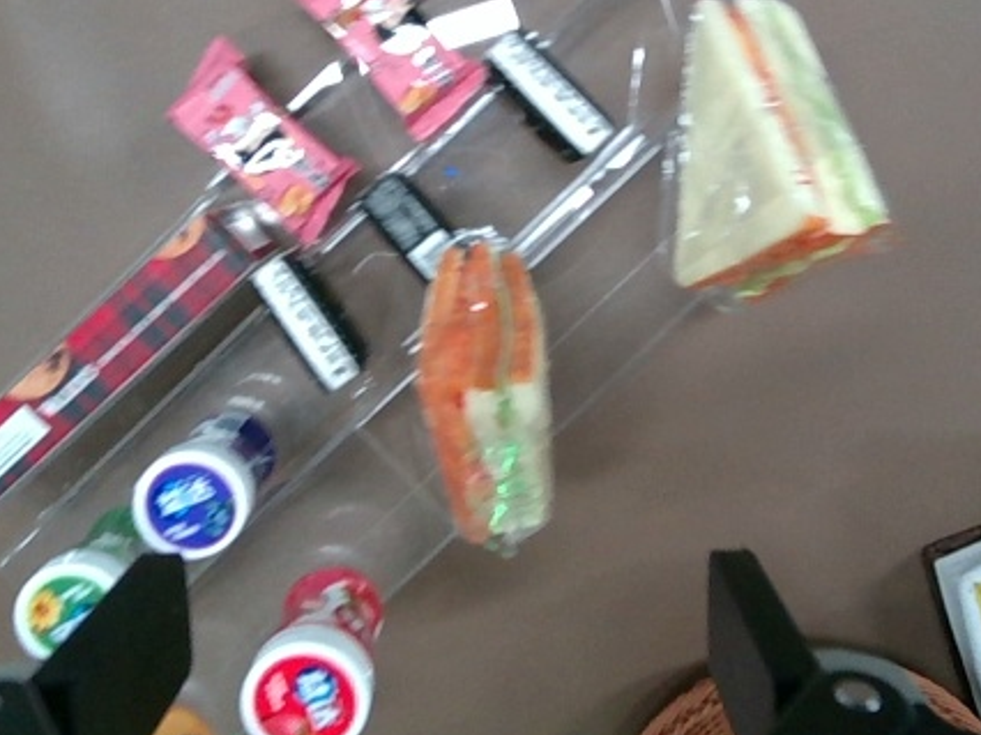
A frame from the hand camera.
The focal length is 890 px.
How far does the camera sit from the black Face packet seen at (x=551, y=97)? Answer in meters. Use a full sentence.
Answer: The camera sees the black Face packet seen at (x=551, y=97) at a depth of 0.449 meters.
Length of the black Face packet seen at (x=551, y=97)? Answer in meters. Use a full sentence.
Answer: The object referred to as the black Face packet seen at (x=551, y=97) is roughly 0.073 meters long.
Determine whether the black Face packet seen at (x=551, y=97) is narrower than 0.06 meters. Answer yes or no.
Answer: Yes
